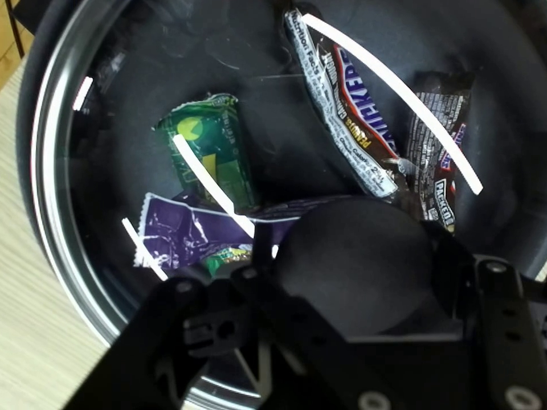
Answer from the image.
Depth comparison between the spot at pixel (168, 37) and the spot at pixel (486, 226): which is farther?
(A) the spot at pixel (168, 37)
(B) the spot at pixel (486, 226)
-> B
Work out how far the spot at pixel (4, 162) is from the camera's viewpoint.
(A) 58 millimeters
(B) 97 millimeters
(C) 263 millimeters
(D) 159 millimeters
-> C
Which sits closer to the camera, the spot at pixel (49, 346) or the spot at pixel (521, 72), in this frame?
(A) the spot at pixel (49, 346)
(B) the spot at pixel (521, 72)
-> B
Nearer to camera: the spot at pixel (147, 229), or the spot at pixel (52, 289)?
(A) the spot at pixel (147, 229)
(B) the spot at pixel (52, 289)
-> A
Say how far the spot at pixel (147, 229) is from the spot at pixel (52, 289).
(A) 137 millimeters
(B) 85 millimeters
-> A
